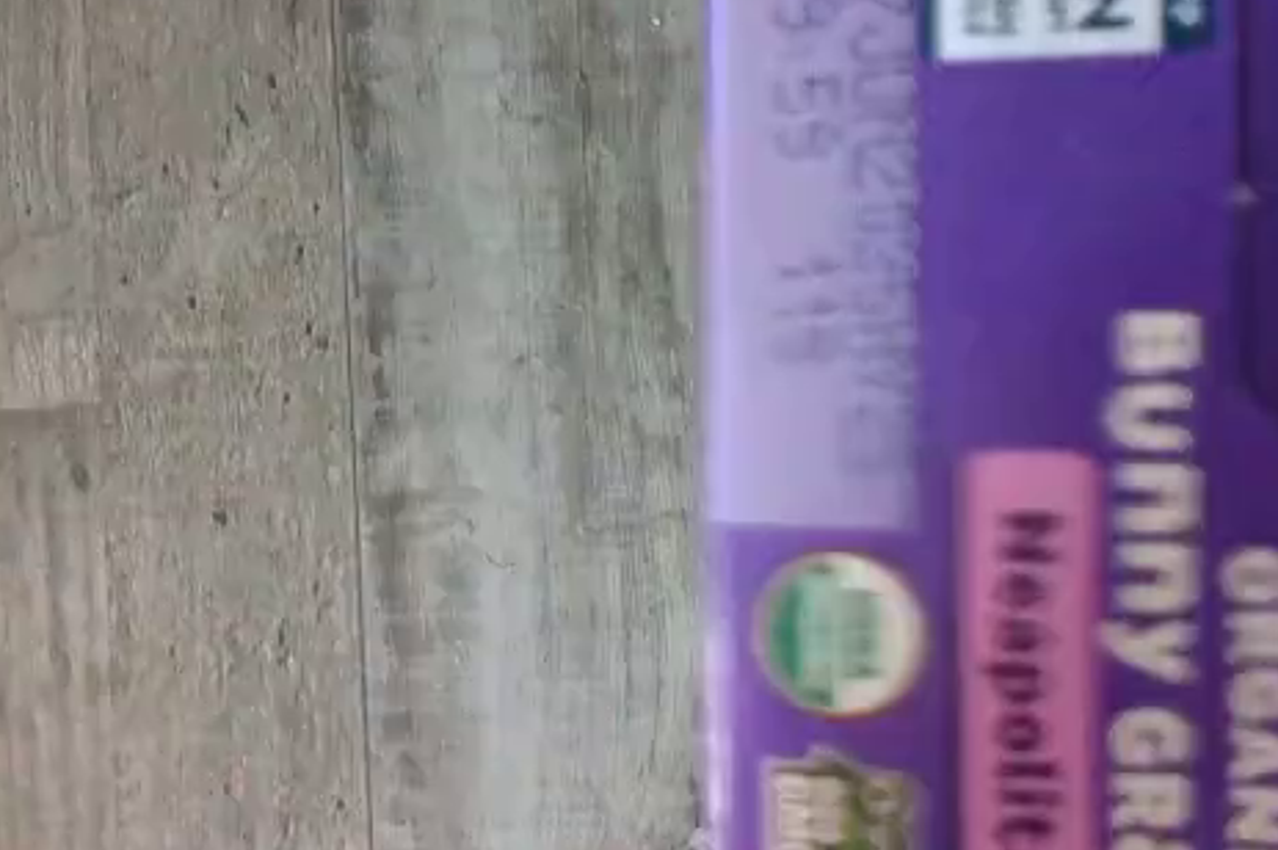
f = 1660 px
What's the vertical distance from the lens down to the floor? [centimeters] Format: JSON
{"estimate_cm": 37.2}

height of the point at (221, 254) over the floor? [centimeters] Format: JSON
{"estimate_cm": 0.0}

